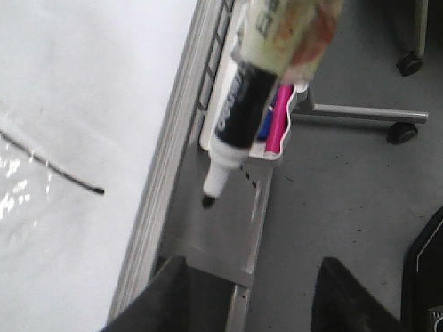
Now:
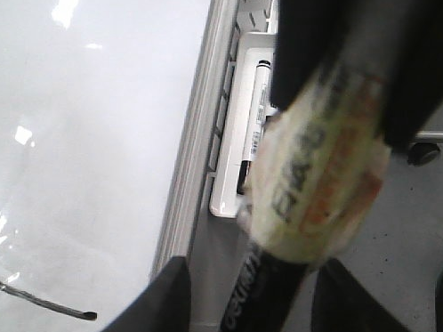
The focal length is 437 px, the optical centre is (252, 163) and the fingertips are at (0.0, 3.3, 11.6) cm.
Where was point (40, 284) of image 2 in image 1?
[60, 157]
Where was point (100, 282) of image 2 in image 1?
[108, 166]
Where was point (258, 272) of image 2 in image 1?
[243, 80]
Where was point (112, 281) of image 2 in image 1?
[118, 167]
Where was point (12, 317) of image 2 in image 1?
[36, 179]
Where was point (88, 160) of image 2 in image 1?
[102, 62]
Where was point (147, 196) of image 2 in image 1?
[150, 100]
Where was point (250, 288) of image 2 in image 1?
[237, 94]
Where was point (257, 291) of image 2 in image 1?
[241, 95]
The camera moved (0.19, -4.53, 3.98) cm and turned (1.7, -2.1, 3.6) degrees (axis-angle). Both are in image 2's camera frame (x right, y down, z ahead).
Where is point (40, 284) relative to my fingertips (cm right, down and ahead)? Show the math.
Match in image 1: (60, 157)
Lens distortion: small
With the camera's turn undone = (60, 157) rotated by (-1.7, 2.1, -3.6) degrees = (79, 181)
Parallax in y = 181 - 284 = -103 px
Pixels from centre = 181 - 163 = 18 px
Depth = (focal length × move down - pixels from centre × move ahead) / parallax = (437 × (-4.53) - 18 × 3.98) / (-103) = (-1979.61 - 71.64) / (-103) = -2051.25 / (-103) = 19.9 cm
Right of the camera ≈ -9.5 cm
Down from the camera ≈ 5.4 cm
Offset = (right, down, depth) - fingertips = (-9.5, 5.4, 19.9) - (0.0, 3.3, 11.6) = (-9.5, 2.1, 8.3) cm
Is that point where the fingertips would close? no
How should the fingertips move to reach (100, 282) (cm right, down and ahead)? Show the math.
Match in image 1: (108, 166)
Lens distortion: small
With the camera's turn undone = (108, 166) rotated by (-1.7, 2.1, -3.6) degrees = (126, 187)
Parallax in y = 187 - 282 = -95 px
Pixels from centre = 187 - 163 = 24 px
Depth = (focal length × move down - pixels from centre × move ahead) / parallax = (437 × (-4.53) - 24 × 3.98) / (-95) = (-1979.61 - 95.52) / (-95) = -2075.13 / (-95) = 21.8 cm
Right of the camera = (x - centre x) × depth / focal length = (100 - 252) × 21.8 / 437 = -7.6 cm
Down from the camera = (y - centre y) × depth / focal length = (282 - 163) × 21.8 / 437 = 5.9 cm
Offset = (right, down, depth) - fingertips = (-7.6, 5.9, 21.8) - (0.0, 3.3, 11.6) = (-7.6, 2.6, 10.2) cm
Is that point where the fingertips would close? no
